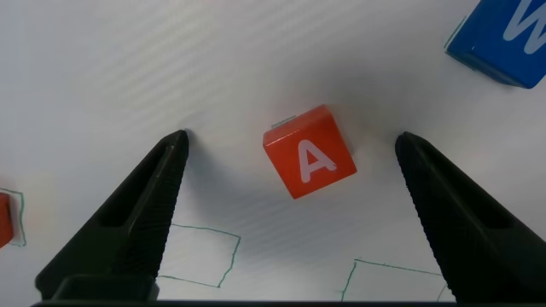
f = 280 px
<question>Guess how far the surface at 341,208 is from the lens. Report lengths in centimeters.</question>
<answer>14cm</answer>
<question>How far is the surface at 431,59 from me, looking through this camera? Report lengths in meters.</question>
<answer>0.11m</answer>
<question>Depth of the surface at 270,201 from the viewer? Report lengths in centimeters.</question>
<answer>14cm</answer>
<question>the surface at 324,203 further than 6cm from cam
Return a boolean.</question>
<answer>true</answer>
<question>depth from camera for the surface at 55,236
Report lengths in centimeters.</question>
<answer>15cm</answer>
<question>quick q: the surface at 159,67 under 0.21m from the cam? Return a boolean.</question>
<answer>true</answer>
